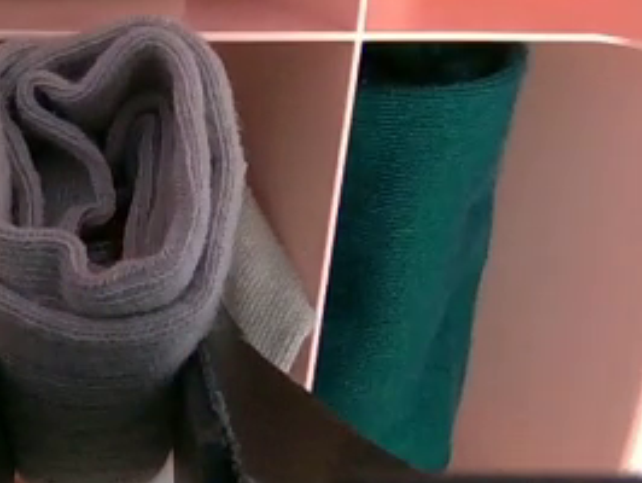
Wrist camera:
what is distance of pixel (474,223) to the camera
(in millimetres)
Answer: 198 mm
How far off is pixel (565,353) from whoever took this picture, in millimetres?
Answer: 195 mm
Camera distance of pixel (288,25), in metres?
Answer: 0.143 m
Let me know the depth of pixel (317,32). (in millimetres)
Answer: 140 mm
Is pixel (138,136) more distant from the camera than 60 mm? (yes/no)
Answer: yes
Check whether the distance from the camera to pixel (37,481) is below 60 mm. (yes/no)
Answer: no
